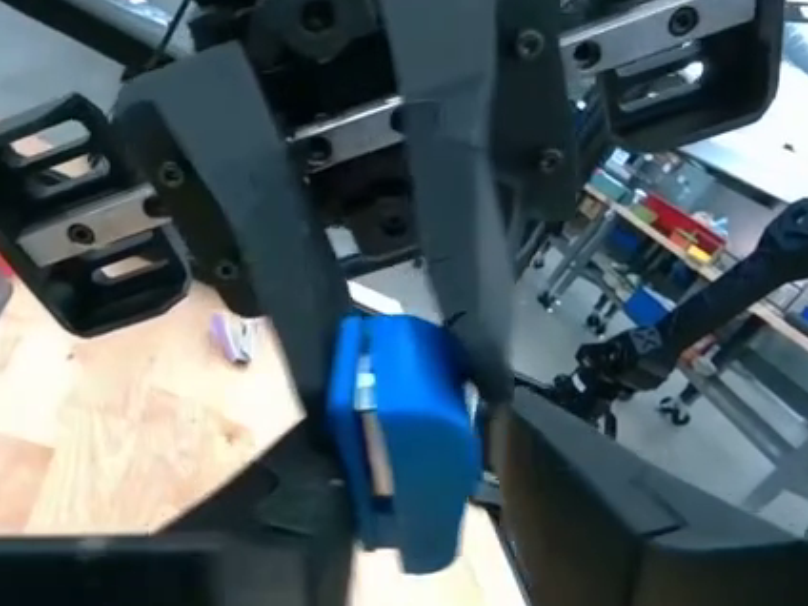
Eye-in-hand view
* **the blue stapler remover major axis length:** 3.6 cm
* **camera depth of the blue stapler remover:** 7.0 cm
